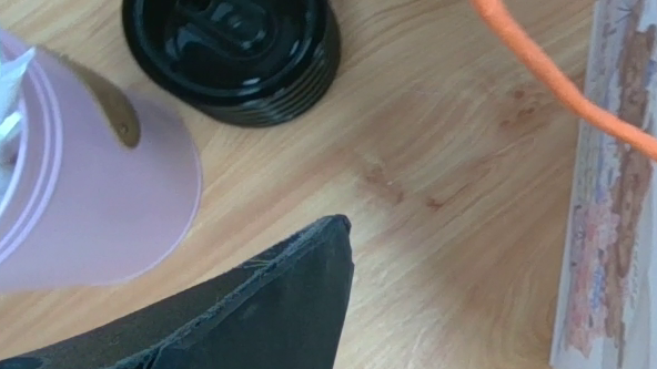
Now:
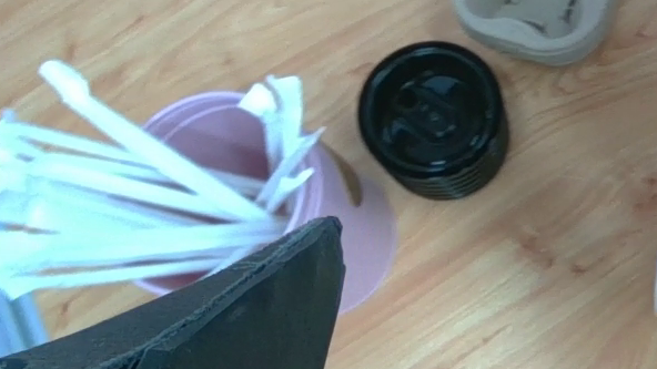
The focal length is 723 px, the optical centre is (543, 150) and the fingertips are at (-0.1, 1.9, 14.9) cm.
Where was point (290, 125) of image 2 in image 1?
out of view
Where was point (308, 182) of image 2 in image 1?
[32, 121]
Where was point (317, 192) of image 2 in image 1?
[55, 133]
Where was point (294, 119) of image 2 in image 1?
out of view
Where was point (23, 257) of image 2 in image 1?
out of view
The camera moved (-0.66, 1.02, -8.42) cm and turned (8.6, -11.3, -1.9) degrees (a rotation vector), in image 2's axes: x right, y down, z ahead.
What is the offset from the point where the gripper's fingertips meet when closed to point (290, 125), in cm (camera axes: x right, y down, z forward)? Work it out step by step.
Same point in image 1: out of view, so can't triangulate
Depth ≈ 32.9 cm
Right of the camera = (x - centre x) × depth / focal length = (290 - 543) × 32.9 / 723 = -11.5 cm
Down from the camera = (y - centre y) × depth / focal length = (125 - 150) × 32.9 / 723 = -1.1 cm
Offset = (right, down, depth) - fingertips = (-11.5, -1.1, 32.9) - (-0.1, 1.9, 14.9) = (-11.4, -3.0, 18.0) cm
If I closed now, would that point be between the fingertips? no
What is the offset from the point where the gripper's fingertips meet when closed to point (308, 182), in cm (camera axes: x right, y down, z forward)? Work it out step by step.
Same point in image 1: (32, 121)
Lens distortion: small
With the camera's turn undone = (32, 121) rotated by (-8.6, 11.3, 1.9) degrees = (220, 214)
Disparity in x = 220 - 308 = -88 px
Pixels from centre = 220 - 543 = -323 px
Depth = (focal length × move right - pixels from centre × move ahead) / disparity = (723 × (-0.66) - (-323) × (-8.42)) / (-88) = (-477.18 - 2719.66) / (-88) = -3196.84 / (-88) = 36.3 cm
Right of the camera = (x - centre x) × depth / focal length = (308 - 543) × 36.3 / 723 = -11.8 cm
Down from the camera = (y - centre y) × depth / focal length = (182 - 150) × 36.3 / 723 = 1.6 cm
Offset = (right, down, depth) - fingertips = (-11.8, 1.6, 36.3) - (-0.1, 1.9, 14.9) = (-11.7, -0.3, 21.4) cm
If I closed now, would that point be between the fingertips? no
